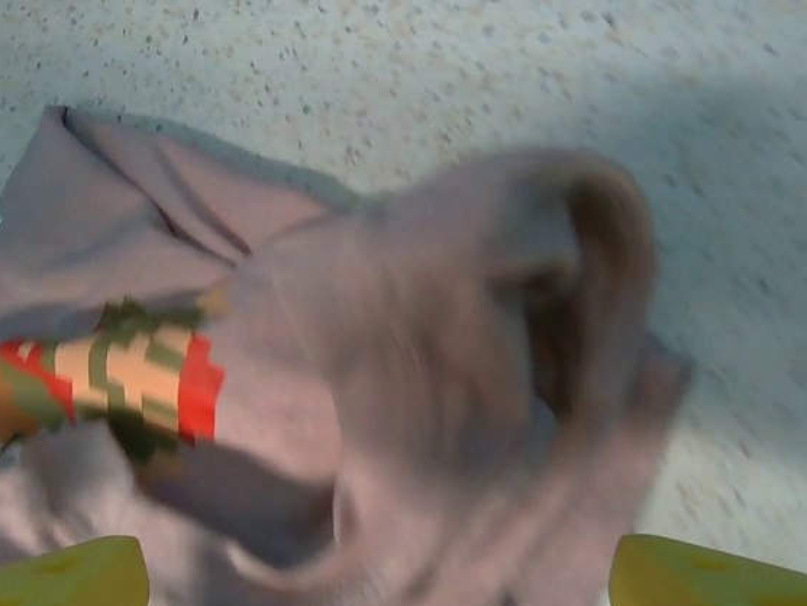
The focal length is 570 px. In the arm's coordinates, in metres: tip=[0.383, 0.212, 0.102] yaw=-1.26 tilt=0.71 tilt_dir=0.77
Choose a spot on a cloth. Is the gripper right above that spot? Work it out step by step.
Cloth: at (371, 426)
Where the gripper would land: (448, 527)
Gap right in the image ≈ -0.015 m
Gap up in the image ≈ 0.025 m
Image right, in the arm's axes = (cos(yaw), sin(yaw)) = (cos(-1.26), sin(-1.26)) = (0.306, -0.952)
Image up, in the arm's axes = (-sin(yaw), cos(yaw)) = (0.952, 0.306)
Move = gap right × image right + gap up × image up = -0.015 × (0.306, -0.952) + 0.025 × (0.952, 0.306) = (0.019, 0.022) m
New position = tip + move = (0.383, 0.212) + (0.019, 0.022) = (0.402, 0.234) m
Distance to move = √(0.019² + 0.022²) = 0.029 m
Lined up (within 0.02 m)? 0.029 ≥ 0.02, so no
